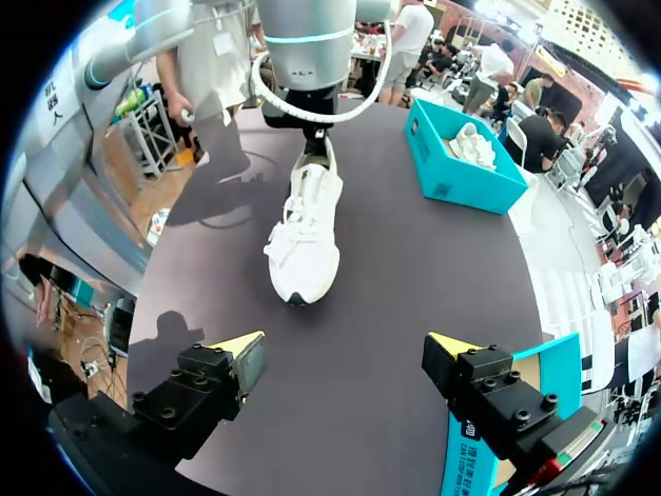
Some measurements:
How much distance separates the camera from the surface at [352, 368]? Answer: 32.3 cm
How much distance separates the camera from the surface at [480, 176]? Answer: 42.9 cm
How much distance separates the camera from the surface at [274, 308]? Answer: 36.6 cm
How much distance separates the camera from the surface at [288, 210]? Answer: 33.6 cm
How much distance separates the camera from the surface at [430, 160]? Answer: 49.0 cm
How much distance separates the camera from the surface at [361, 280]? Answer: 40.2 cm
